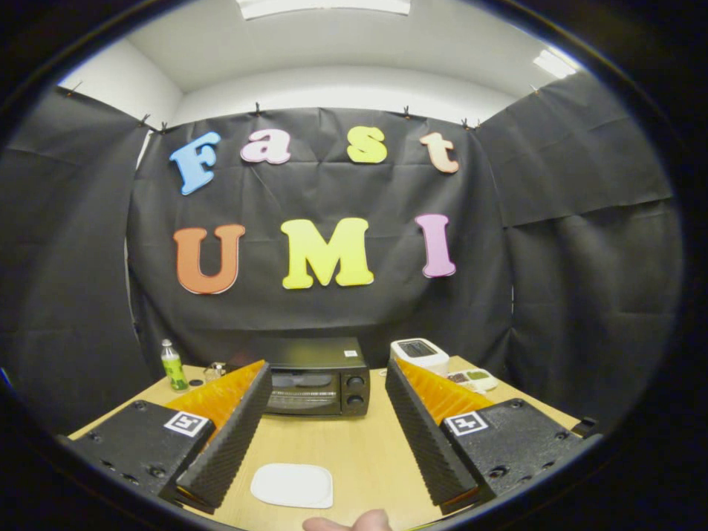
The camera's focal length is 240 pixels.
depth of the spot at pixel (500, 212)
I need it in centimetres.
109.6 centimetres.
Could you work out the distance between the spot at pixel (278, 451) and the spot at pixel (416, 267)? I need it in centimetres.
86.4 centimetres.
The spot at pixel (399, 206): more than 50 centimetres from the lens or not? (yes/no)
Yes.
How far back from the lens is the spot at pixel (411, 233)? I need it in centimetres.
100.9 centimetres.
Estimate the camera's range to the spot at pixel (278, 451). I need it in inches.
13.4 inches.
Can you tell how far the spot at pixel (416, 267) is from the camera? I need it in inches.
38.2 inches.
